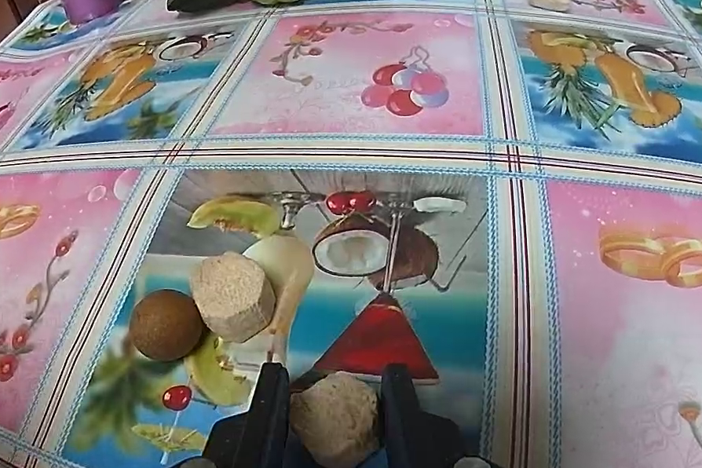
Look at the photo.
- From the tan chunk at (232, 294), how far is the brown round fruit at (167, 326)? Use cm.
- 2 cm.
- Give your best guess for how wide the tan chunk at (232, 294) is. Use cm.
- 2 cm.
